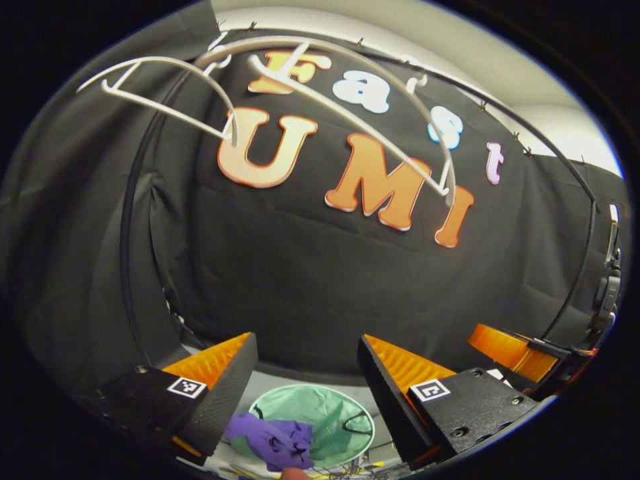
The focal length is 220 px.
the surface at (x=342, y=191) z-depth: 27.5 inches
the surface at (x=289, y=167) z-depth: 26.1 inches
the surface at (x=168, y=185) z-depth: 24.0 inches
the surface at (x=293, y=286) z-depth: 30.6 inches
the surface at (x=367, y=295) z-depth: 32.1 inches
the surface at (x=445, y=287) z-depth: 31.4 inches
